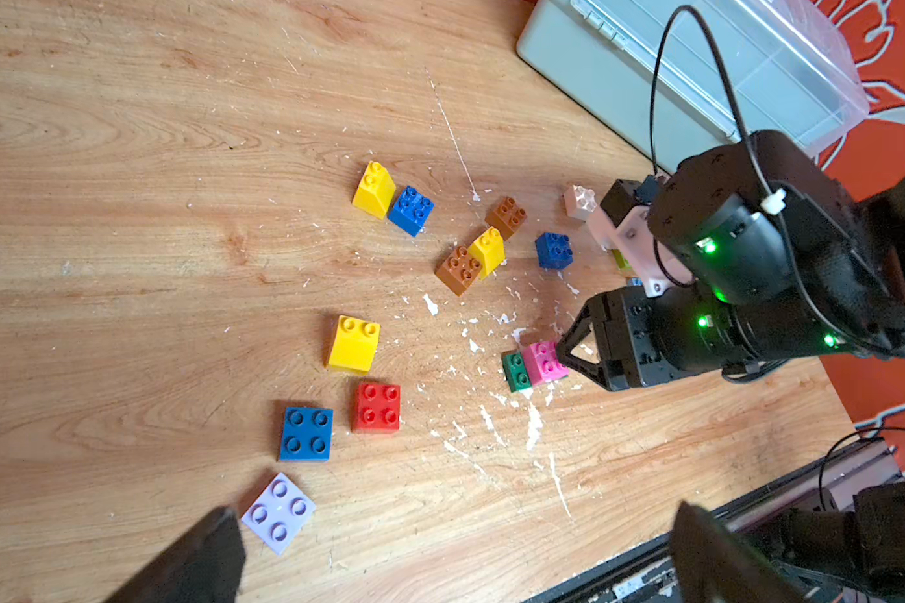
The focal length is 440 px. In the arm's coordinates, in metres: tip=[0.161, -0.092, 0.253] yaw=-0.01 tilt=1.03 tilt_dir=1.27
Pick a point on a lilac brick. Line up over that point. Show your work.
Lilac brick: at (284, 509)
Spot straight below the gripper: (299, 528)
Offset right in the picture: about -0.011 m
Offset up in the picture: about 0.009 m
Picture right, in the arm's axes = (cos(yaw), sin(yaw)) = (cos(-0.01), sin(-0.01)) = (1.000, -0.010)
Picture up, in the arm's axes = (-sin(yaw), cos(yaw)) = (0.010, 1.000)
Move = offset right * picture right + offset up * picture up = -0.011 * (1.000, -0.010) + 0.009 * (0.010, 1.000) = (-0.011, 0.009) m
Target = tip + move = (0.161, -0.092) + (-0.011, 0.009) = (0.150, -0.083) m
Length of the move = sqrt((-0.011)^2 + 0.009^2) = 0.014 m
Already lined up (within 0.02 m)? 0.014 < 0.02, so yes
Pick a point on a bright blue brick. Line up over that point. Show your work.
Bright blue brick: at (309, 422)
Spot straight below the gripper: (299, 528)
Offset right in the picture: about -0.003 m
Offset up in the picture: about 0.059 m
Picture right, in the arm's axes = (cos(yaw), sin(yaw)) = (cos(-0.01), sin(-0.01)) = (1.000, -0.010)
Picture up, in the arm's axes = (-sin(yaw), cos(yaw)) = (0.010, 1.000)
Move = offset right * picture right + offset up * picture up = -0.003 * (1.000, -0.010) + 0.059 * (0.010, 1.000) = (-0.002, 0.059) m
Target = tip + move = (0.161, -0.092) + (-0.002, 0.059) = (0.159, -0.033) m
Length of the move = sqrt((-0.002)^2 + 0.059^2) = 0.059 m
Already lined up (within 0.02 m)? 0.059 >= 0.02, so no
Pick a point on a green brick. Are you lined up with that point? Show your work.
Green brick: at (513, 363)
Spot straight below the gripper: (299, 528)
Offset right in the picture: about 0.169 m
Offset up in the picture: about 0.124 m
Picture right, in the arm's axes = (cos(yaw), sin(yaw)) = (cos(-0.01), sin(-0.01)) = (1.000, -0.010)
Picture up, in the arm's axes = (-sin(yaw), cos(yaw)) = (0.010, 1.000)
Move = offset right * picture right + offset up * picture up = 0.169 * (1.000, -0.010) + 0.124 * (0.010, 1.000) = (0.170, 0.122) m
Target = tip + move = (0.161, -0.092) + (0.170, 0.122) = (0.331, 0.030) m
Length of the move = sqrt(0.170^2 + 0.122^2) = 0.209 m
Lined up (within 0.02 m)? 0.209 >= 0.02, so no
